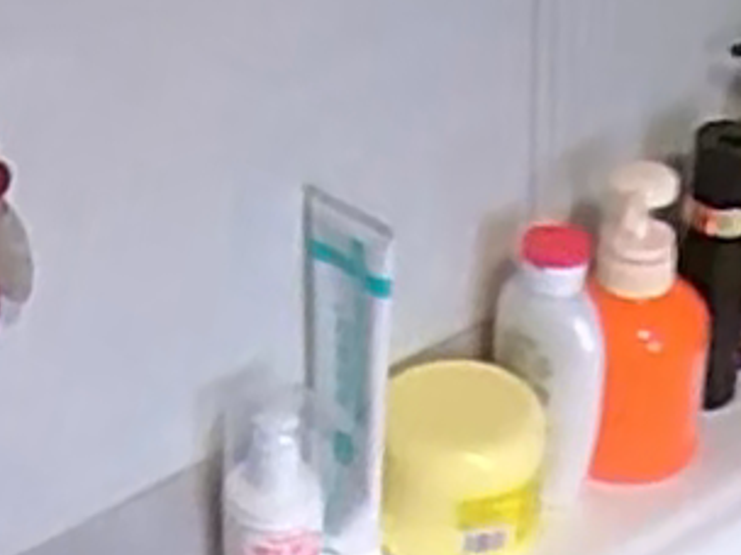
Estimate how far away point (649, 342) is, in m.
0.799
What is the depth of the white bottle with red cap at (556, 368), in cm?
81.7
